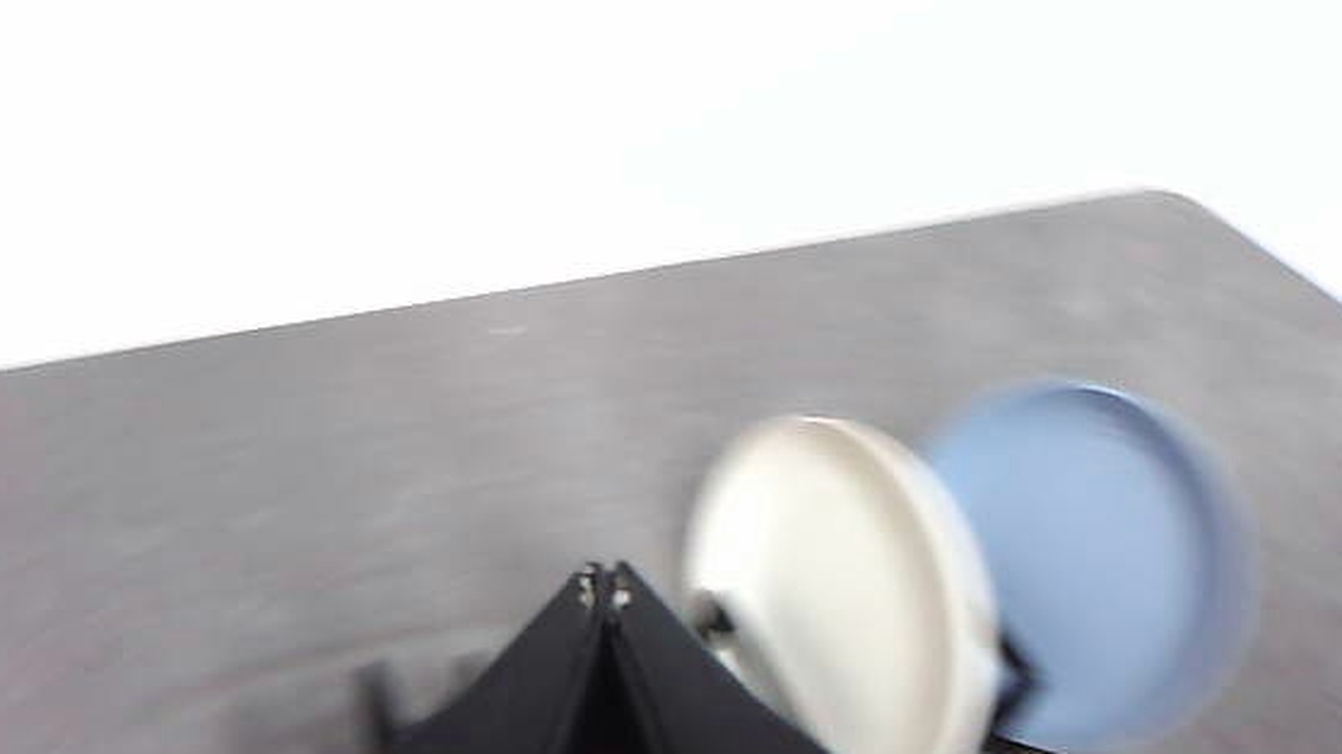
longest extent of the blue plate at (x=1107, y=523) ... 191 millimeters
